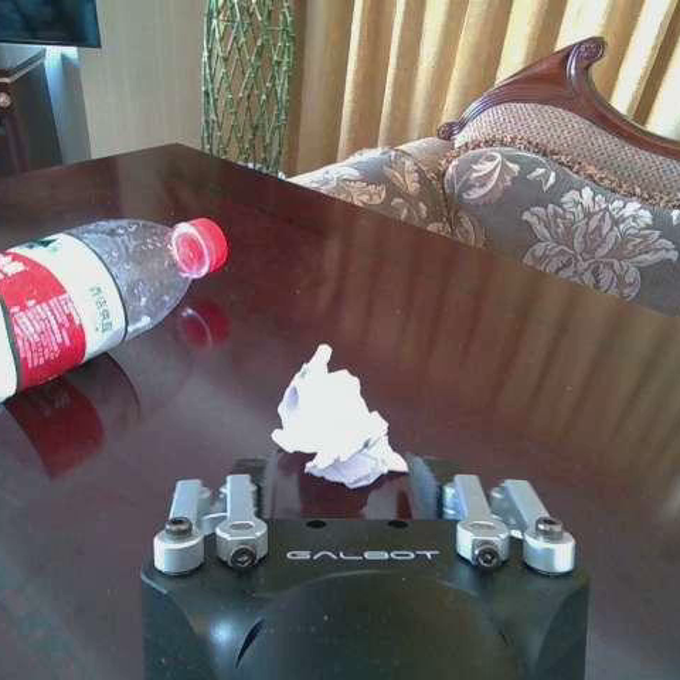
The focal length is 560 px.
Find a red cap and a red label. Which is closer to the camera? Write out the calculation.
Red cap: pixel (197, 245), depth ≈ 32.1 cm
Red label: pixel (47, 316), depth ≈ 23.7 cm
Compare the depths: 23.7 < 32.1
Closer: red label
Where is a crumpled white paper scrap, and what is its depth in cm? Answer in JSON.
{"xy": [336, 422], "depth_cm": 23.4}
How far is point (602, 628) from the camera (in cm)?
18.7
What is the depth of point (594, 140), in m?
1.331
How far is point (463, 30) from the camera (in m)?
1.999
